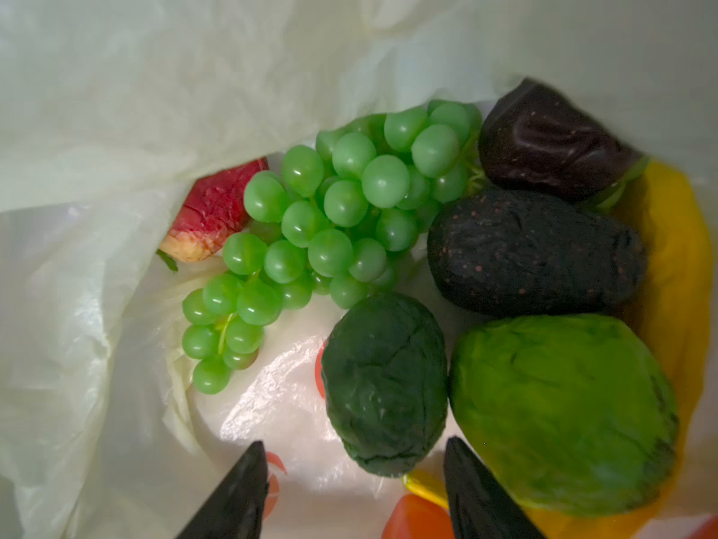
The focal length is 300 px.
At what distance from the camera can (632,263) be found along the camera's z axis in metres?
0.116

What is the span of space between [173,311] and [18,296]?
8.4 centimetres

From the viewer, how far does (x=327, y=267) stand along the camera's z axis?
4.87 inches

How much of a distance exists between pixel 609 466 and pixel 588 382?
0.87 inches

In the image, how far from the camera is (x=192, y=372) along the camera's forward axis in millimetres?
157

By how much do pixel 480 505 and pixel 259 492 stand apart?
0.191ft

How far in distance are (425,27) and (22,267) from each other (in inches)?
5.08

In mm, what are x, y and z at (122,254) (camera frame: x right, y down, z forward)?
(-84, -5, 105)

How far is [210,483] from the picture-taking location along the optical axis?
15.4cm

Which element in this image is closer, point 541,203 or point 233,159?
point 233,159

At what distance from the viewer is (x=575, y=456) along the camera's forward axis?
88 millimetres

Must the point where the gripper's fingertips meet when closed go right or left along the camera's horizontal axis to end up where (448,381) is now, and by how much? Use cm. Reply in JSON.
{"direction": "right", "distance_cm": 4.0}

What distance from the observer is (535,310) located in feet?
0.380

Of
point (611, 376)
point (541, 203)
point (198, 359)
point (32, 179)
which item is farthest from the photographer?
point (198, 359)

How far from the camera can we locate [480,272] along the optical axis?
0.115 m

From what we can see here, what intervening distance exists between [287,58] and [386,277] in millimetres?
94

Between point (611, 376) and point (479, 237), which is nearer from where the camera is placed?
point (611, 376)

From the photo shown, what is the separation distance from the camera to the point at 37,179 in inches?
2.45

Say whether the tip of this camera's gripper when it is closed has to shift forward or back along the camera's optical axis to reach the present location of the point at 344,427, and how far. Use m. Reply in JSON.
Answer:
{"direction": "forward", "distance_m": 0.024}

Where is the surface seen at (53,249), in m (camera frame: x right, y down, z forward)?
(-0.096, -0.006, 0.093)

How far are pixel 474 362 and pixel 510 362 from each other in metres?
0.014

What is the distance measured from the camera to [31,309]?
0.094 meters

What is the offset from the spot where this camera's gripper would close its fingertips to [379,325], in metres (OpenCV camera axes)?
(0.011, -0.034, 0.023)

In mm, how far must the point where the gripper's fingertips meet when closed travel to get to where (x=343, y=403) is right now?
23

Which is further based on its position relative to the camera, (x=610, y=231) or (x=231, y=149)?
(x=610, y=231)

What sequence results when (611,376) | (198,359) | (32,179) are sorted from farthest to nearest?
1. (198,359)
2. (611,376)
3. (32,179)

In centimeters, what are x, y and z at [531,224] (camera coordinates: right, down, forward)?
(6.3, -1.5, 11.2)
